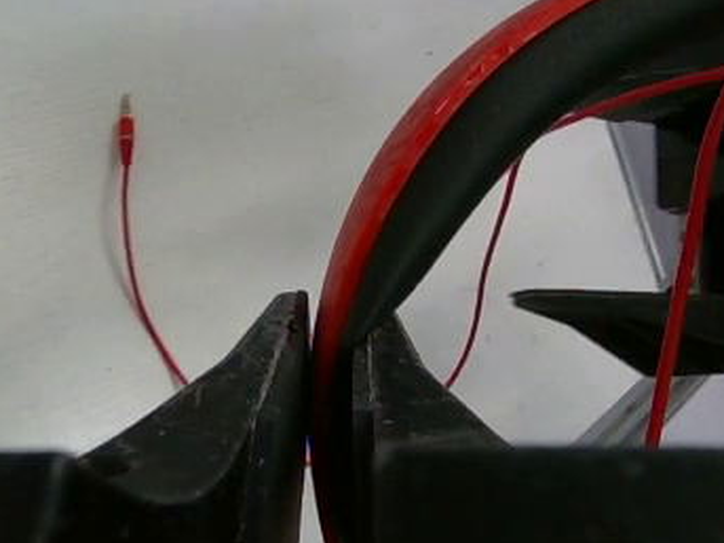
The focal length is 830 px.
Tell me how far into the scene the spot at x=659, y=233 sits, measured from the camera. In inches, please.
Around 29.2 in.

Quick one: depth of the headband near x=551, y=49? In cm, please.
Maybe 11.6 cm.

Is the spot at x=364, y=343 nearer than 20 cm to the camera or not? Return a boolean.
true

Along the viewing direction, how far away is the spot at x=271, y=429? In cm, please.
Approximately 8.7 cm.

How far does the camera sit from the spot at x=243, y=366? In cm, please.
Approximately 10.6 cm.

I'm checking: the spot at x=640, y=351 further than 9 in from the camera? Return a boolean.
true

